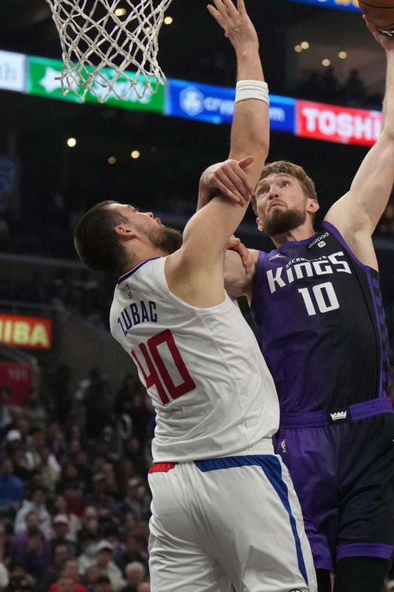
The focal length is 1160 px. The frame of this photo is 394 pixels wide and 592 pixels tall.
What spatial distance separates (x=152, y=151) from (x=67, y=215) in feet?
13.6

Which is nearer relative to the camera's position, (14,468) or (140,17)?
(140,17)

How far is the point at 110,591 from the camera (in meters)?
10.5

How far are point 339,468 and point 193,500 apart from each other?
70 centimetres

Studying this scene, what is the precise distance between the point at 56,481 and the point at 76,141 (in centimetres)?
1644

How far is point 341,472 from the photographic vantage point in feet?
14.5

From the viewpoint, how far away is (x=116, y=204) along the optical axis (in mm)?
4418

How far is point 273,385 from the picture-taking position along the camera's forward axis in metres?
4.28

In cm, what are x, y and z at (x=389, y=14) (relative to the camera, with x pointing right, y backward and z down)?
(83, -495, -121)

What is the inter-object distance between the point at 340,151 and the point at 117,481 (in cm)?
1609

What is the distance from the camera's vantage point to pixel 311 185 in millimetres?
5007

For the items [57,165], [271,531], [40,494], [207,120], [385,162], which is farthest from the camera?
[57,165]

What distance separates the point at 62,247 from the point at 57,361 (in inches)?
144

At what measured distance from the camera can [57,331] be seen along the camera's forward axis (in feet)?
76.5

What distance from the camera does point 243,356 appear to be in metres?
4.13

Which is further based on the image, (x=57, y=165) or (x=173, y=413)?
(x=57, y=165)

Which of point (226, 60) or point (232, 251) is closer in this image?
point (232, 251)

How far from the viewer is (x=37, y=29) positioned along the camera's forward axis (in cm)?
2408

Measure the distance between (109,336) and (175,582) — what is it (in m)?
19.3

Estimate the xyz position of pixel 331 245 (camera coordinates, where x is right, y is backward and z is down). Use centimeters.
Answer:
(55, -473, -21)

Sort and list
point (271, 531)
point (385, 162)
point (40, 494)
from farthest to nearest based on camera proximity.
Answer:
point (40, 494) → point (385, 162) → point (271, 531)

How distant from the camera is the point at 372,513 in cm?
435

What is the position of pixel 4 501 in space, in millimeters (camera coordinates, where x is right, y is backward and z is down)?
(-2181, -13201, 2321)
